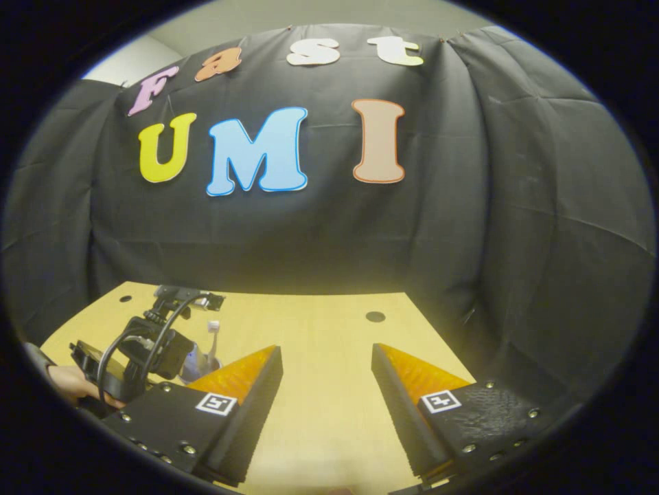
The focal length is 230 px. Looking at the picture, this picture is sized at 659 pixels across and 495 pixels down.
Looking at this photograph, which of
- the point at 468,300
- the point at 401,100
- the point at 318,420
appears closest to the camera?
the point at 318,420

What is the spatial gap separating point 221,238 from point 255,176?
270 mm

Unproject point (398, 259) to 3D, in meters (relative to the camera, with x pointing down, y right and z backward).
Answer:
(0.045, 0.229, -0.707)

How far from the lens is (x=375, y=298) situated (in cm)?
70.6

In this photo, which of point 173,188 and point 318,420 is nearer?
point 318,420

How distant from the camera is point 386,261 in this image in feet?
2.33

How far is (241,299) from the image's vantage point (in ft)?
2.29

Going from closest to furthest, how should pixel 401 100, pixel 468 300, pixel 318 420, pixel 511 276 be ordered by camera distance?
pixel 318 420 < pixel 511 276 < pixel 401 100 < pixel 468 300

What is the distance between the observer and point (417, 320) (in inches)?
21.95

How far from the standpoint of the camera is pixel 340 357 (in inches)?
17.00

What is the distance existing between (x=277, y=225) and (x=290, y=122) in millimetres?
387

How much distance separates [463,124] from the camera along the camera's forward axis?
533mm

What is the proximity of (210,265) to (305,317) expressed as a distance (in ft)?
1.39

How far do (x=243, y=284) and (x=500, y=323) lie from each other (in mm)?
882

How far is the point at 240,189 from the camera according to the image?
66.1 cm

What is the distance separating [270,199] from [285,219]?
0.09 m

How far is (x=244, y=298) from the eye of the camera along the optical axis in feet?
2.33

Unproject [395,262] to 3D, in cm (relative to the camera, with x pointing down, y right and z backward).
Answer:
(5.5, 21.8, -70.9)

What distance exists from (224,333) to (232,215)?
0.42m

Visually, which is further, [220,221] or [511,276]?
[220,221]

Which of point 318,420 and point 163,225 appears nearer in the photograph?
point 318,420

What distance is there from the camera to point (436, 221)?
643mm

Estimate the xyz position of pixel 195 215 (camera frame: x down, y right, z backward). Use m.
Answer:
(-0.135, -0.487, -0.689)
